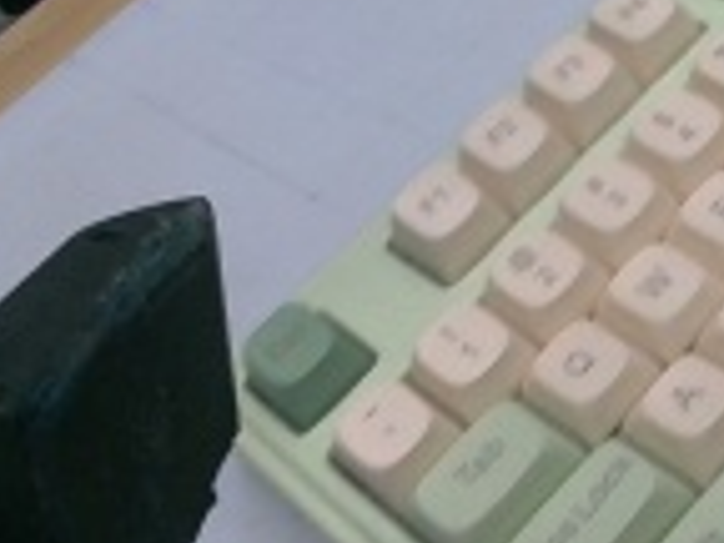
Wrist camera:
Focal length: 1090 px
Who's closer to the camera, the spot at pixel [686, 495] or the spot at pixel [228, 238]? The spot at pixel [686, 495]
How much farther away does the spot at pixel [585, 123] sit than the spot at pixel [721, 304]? Around 3.4 centimetres
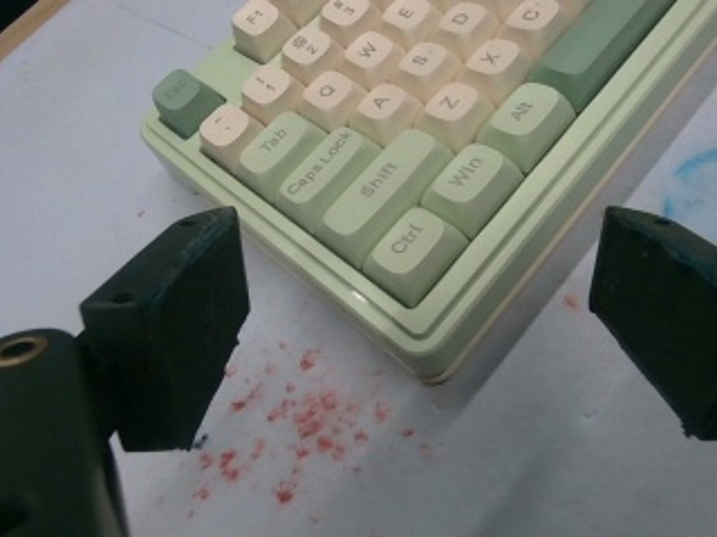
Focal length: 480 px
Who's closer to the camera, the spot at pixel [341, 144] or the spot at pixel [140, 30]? The spot at pixel [341, 144]
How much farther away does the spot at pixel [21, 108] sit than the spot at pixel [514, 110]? Around 15.6 centimetres
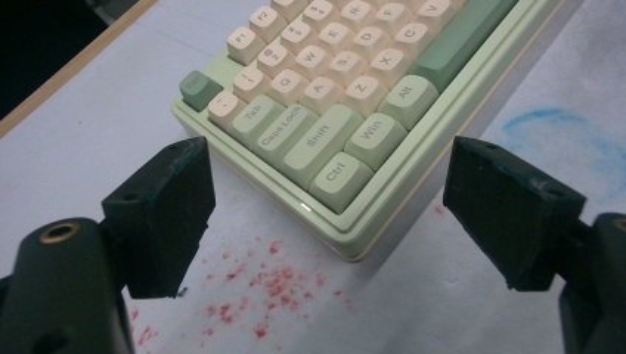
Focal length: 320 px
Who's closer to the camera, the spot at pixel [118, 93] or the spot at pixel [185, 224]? The spot at pixel [185, 224]
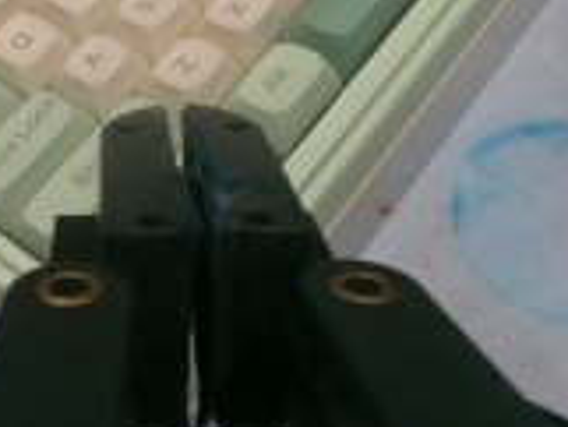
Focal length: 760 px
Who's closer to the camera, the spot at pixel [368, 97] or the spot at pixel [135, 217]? The spot at pixel [135, 217]
